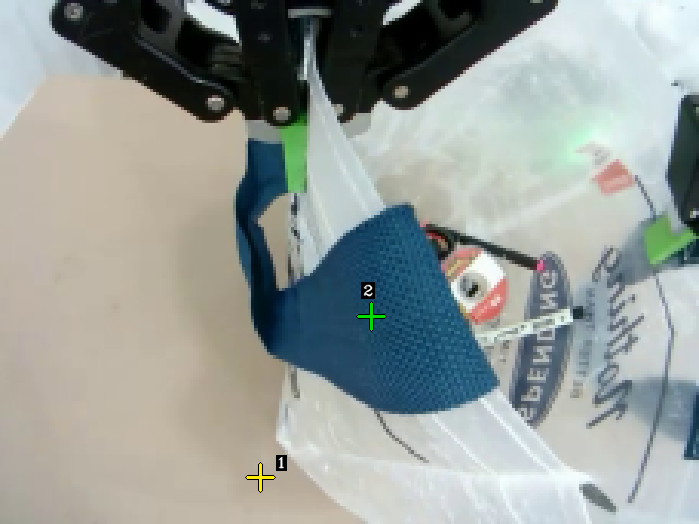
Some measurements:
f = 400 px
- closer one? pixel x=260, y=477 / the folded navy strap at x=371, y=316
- The folded navy strap at x=371, y=316.
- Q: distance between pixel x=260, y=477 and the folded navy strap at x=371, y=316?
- 0.28 meters.
